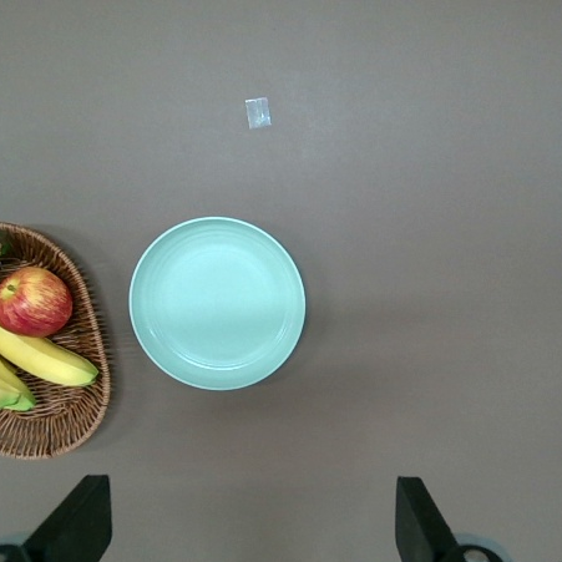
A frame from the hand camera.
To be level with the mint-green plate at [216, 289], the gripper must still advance 400mm.
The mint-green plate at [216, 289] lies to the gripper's left.
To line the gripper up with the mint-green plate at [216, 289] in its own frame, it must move 44mm up.
